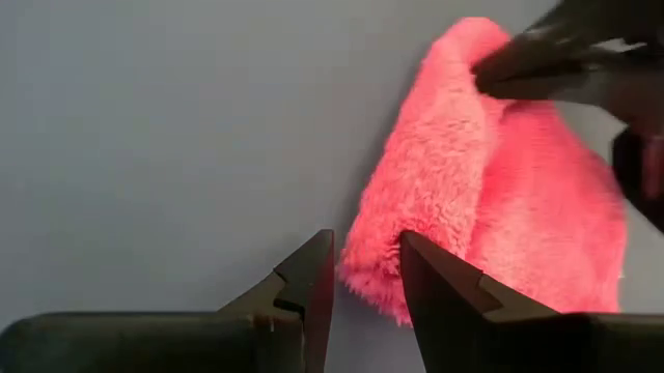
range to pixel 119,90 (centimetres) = 12.7
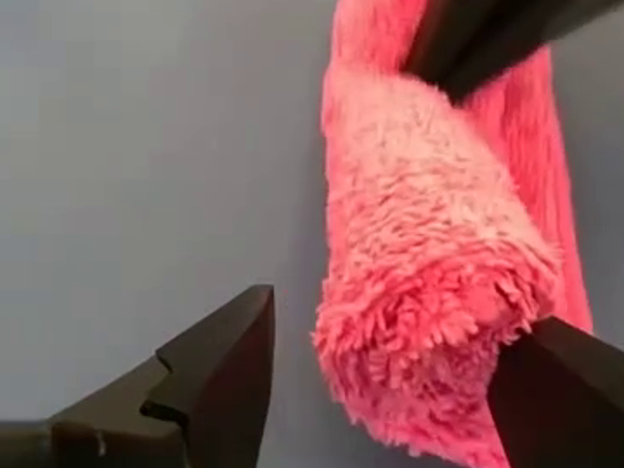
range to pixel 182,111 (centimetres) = 19.6
